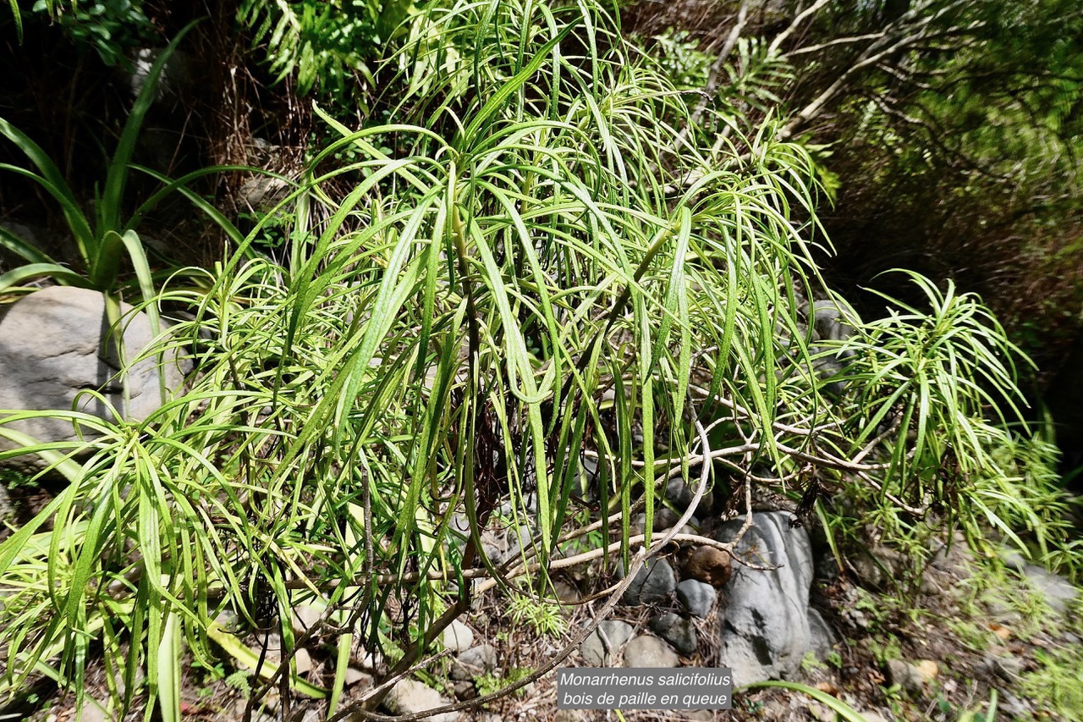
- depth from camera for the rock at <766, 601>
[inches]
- Depth: 42.4 in.
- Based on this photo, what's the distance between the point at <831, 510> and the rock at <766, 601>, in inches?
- It's about 9.3 in.
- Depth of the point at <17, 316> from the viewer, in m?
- It's 0.959 m away.
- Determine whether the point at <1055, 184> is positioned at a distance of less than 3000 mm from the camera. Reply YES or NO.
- YES
